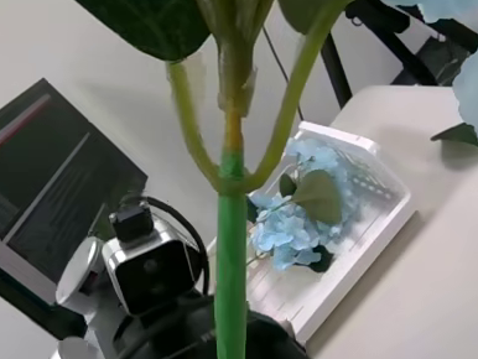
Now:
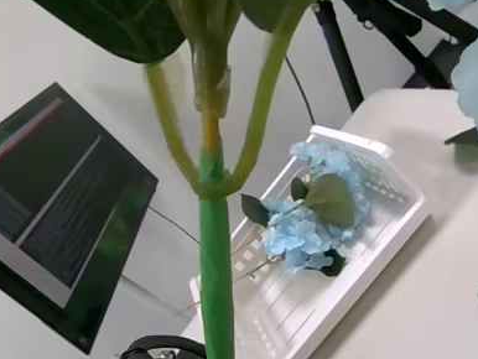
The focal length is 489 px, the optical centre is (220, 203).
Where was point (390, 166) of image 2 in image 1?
[378, 162]
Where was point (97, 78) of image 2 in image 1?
[85, 74]
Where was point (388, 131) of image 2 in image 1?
[376, 128]
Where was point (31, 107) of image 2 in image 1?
[19, 103]
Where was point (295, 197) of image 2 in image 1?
[283, 193]
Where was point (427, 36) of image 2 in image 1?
[415, 33]
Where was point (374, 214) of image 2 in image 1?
[362, 210]
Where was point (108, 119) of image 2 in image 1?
[96, 115]
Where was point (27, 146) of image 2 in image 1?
[15, 143]
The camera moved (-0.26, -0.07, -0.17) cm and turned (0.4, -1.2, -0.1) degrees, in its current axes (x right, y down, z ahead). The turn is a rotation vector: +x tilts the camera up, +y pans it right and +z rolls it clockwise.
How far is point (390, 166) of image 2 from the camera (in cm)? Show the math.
Match in image 1: (378, 162)
Lens distortion: small
With the camera's turn undone = (378, 162) rotated by (-0.4, 1.2, 0.1) degrees = (389, 165)
Shift in x = 389 - 390 = -1 px, too small to triangulate
Depth: about 65.4 cm
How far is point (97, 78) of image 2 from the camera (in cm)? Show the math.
Match in image 1: (85, 74)
Lens distortion: small
With the camera's turn undone = (85, 74) rotated by (-0.4, 1.2, 0.1) degrees = (96, 78)
Shift in x = 96 - 97 = -1 px, too small to triangulate
Depth: about 226.3 cm
